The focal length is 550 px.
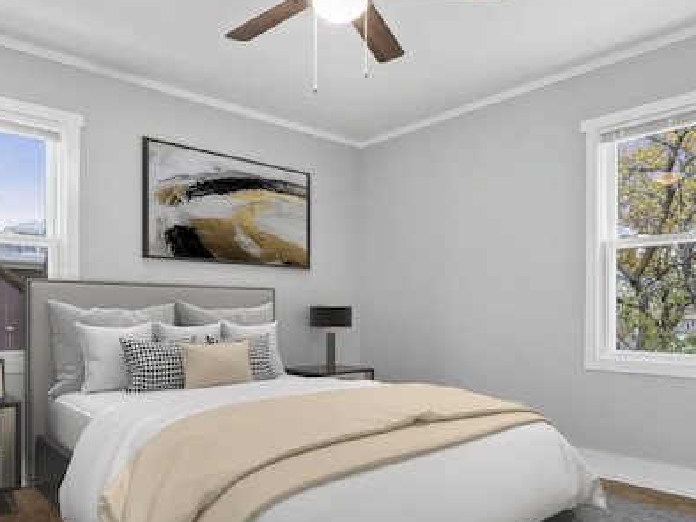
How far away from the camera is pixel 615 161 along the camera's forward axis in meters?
3.68

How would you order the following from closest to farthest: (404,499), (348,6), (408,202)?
(404,499), (348,6), (408,202)

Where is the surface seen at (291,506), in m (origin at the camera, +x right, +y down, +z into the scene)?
(-0.16, 0.70, 1.50)

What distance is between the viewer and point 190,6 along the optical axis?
3.17 m

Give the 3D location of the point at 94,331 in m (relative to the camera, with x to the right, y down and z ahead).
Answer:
(-1.43, 0.41, 3.17)

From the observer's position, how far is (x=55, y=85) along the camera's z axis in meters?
3.76

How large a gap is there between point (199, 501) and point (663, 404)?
2.89 metres

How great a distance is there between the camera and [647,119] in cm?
344

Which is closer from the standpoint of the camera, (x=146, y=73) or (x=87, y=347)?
(x=87, y=347)

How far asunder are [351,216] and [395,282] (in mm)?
811

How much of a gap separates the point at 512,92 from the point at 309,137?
181 cm

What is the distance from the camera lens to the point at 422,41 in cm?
348

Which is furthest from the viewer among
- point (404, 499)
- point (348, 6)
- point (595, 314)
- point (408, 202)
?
point (408, 202)

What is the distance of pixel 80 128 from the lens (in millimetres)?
3828

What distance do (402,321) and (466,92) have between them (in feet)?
6.38

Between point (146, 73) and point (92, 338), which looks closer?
point (92, 338)

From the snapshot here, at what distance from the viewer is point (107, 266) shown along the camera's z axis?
3.87m

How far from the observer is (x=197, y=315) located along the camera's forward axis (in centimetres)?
372

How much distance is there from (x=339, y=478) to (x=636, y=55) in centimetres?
328

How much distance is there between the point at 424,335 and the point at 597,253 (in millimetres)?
1631

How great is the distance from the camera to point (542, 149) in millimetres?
3965

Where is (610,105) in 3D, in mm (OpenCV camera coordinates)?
(1714, -1000, 3633)

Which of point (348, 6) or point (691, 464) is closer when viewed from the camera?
point (348, 6)
